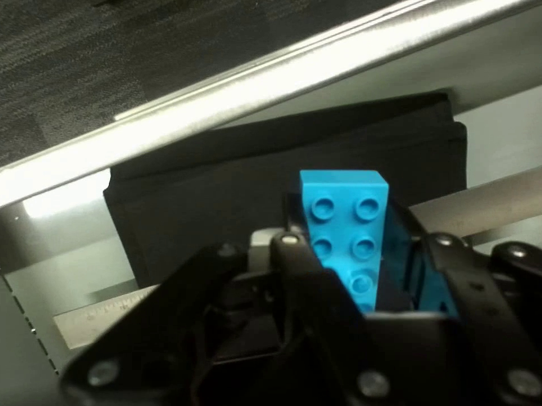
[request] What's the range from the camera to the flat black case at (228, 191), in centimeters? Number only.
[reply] 30.7
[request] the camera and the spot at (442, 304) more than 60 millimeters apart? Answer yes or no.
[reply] Yes.
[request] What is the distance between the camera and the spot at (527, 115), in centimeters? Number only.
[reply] 27.6
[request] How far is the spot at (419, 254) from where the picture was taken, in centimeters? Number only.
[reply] 13.5
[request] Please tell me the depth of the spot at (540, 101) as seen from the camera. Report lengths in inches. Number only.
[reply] 10.7
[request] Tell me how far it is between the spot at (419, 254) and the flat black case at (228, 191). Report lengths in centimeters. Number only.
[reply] 19.1
